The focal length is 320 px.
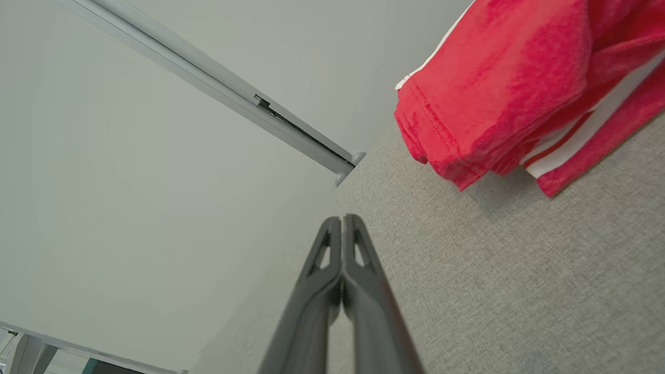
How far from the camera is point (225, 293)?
92.7cm

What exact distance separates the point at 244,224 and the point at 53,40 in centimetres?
52.8

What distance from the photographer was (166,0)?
1.986 feet

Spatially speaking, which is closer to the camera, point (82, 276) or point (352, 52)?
point (352, 52)

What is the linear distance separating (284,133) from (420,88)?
521 millimetres

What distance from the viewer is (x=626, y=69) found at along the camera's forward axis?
15.5cm

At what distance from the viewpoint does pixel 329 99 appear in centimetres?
71.0

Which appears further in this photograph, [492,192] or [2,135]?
[2,135]

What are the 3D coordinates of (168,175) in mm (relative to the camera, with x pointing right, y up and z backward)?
(-384, 27, -759)

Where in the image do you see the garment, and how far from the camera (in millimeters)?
(546, 58), 159 millimeters

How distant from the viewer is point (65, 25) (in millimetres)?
585

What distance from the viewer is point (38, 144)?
0.702 metres

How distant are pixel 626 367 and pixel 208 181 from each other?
2.552 feet

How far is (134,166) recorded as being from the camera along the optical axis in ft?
2.436

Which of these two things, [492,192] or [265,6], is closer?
[492,192]

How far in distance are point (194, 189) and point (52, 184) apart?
0.323 meters

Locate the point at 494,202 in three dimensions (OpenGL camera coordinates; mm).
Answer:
(107, -10, -212)

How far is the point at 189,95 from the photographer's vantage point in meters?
0.687
